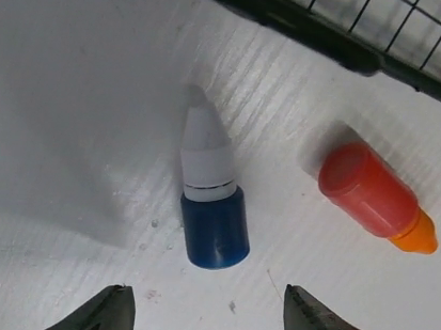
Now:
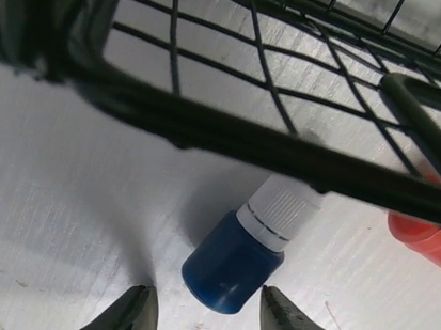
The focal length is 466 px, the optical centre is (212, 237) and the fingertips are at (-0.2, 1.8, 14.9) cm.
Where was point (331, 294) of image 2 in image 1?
[272, 262]
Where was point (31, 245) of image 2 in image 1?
out of view
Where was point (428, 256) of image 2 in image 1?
[349, 211]
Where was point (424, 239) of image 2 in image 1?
[346, 193]
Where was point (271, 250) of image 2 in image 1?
[225, 199]
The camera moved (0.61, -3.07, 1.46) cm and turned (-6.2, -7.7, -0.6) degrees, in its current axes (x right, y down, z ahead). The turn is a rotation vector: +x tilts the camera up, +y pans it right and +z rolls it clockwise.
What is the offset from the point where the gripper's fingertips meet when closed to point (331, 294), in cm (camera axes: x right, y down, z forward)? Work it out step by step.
In image 1: (272, 262)
Lens distortion: small
Without the rotation = (272, 262) rotated by (6.2, 7.7, 0.6) degrees = (337, 212)
Parallax in y = 212 - 294 = -82 px
Pixels from centre = 212 - 237 = -25 px
Depth = (focal length × move down - pixels from centre × move ahead) / parallax = (466 × (-3.07) - (-25) × 1.46) / (-82) = (-1430.62 - (-36.5)) / (-82) = -1394.12 / (-82) = 17.0 cm
Right of the camera = (x - centre x) × depth / focal length = (331 - 212) × 17.0 / 466 = 4.3 cm
Down from the camera = (y - centre y) × depth / focal length = (294 - 237) × 17.0 / 466 = 2.1 cm
From the fingertips = (right, down, depth) - fingertips = (4.3, 2.1, 17.0) - (-0.2, 1.8, 14.9) = (4.5, 0.3, 2.1) cm
Between the fingers? maybe
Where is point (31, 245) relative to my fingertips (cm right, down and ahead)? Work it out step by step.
In image 1: out of view, so can't triangulate
Depth by eye ≈ 13.7 cm
Right of the camera = (x - centre x) × depth / focal length = (31 - 212) × 13.7 / 466 = -5.3 cm
Down from the camera = (y - centre y) × depth / focal length = (245 - 237) × 13.7 / 466 = 0.2 cm
From the fingertips = (right, down, depth) - fingertips = (-5.3, 0.2, 13.7) - (-0.2, 1.8, 14.9) = (-5.1, -1.6, -1.2) cm
Between the fingers? no
